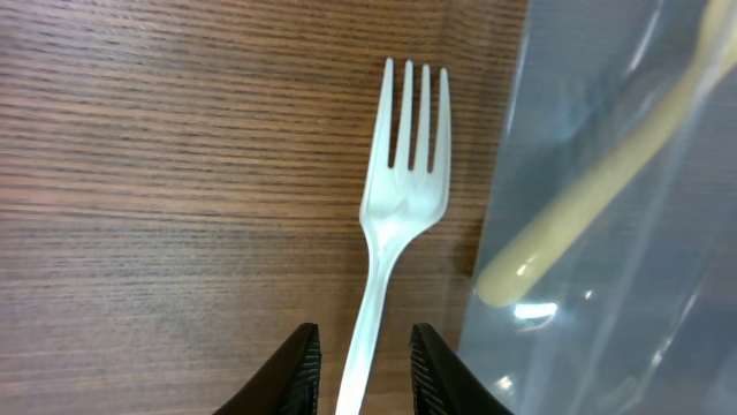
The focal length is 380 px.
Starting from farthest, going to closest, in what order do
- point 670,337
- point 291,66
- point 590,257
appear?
point 670,337
point 590,257
point 291,66

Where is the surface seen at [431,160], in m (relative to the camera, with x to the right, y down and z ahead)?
(0.020, -0.016, 0.123)

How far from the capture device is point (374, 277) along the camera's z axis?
140 millimetres

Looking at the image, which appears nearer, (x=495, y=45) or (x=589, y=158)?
(x=495, y=45)

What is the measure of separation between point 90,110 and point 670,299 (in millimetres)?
245

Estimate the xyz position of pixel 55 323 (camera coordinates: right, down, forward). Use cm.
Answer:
(-11.2, 4.1, 13.2)

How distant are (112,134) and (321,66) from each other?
66 mm

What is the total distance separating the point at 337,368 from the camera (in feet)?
0.527

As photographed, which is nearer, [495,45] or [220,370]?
[495,45]

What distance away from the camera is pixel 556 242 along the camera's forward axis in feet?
0.486

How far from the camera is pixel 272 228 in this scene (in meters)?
0.131

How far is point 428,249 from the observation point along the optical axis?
144mm

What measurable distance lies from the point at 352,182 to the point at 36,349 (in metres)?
0.131

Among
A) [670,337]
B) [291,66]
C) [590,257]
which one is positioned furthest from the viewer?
[670,337]

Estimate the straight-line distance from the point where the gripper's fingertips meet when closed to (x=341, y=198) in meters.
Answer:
0.052

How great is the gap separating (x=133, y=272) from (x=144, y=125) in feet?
0.173

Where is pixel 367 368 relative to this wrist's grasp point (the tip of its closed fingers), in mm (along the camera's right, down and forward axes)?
(0, 35, 64)

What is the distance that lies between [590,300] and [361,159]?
12.5 cm

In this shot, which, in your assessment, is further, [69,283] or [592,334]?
[592,334]

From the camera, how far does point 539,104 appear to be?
12.7 centimetres

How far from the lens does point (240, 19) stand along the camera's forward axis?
0.104 m

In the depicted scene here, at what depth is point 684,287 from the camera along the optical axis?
174mm

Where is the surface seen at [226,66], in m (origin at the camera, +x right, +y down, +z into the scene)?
(-0.042, -0.042, 0.108)

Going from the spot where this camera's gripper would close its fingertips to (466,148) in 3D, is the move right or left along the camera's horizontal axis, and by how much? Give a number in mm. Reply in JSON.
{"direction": "right", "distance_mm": 35}

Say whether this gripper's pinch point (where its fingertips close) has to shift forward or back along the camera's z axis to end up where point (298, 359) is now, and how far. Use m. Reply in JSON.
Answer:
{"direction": "back", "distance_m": 0.023}

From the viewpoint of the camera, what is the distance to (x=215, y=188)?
0.122 m

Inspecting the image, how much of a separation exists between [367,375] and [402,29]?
0.136 meters
